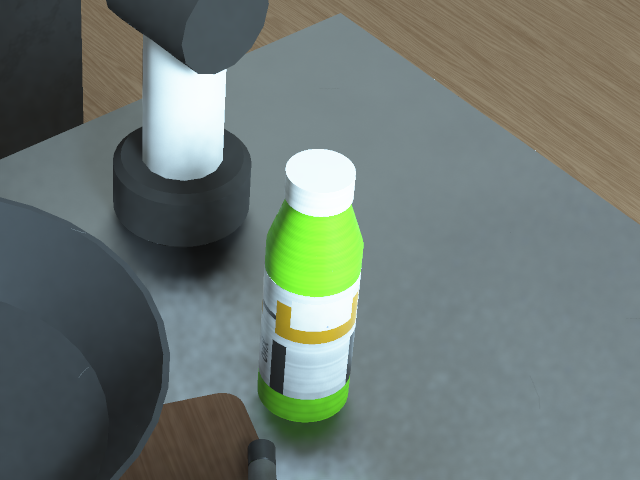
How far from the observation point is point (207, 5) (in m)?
0.880

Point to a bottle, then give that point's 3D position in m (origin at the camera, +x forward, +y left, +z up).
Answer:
(310, 290), at (0.832, 0.004, -0.022)

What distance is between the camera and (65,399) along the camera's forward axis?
879mm

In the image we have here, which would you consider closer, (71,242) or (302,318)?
(302,318)

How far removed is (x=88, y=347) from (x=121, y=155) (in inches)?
4.61

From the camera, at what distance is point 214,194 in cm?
95.4

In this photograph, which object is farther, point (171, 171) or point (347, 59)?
point (347, 59)

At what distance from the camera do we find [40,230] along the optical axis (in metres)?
0.914

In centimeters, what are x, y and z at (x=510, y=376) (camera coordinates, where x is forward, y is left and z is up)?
(91.7, -9.1, -6.5)

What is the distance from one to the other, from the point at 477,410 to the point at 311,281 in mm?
121

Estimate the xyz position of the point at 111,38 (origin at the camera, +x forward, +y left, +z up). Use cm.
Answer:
(241.0, 26.1, 25.3)

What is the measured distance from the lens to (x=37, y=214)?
0.914 metres

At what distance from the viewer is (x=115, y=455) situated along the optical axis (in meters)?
0.837

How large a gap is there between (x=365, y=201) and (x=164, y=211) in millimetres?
116

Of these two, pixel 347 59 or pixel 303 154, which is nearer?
pixel 303 154

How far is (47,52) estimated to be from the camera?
141.3 cm

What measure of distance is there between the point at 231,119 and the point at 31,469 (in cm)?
28.0

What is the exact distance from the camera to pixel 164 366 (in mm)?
841
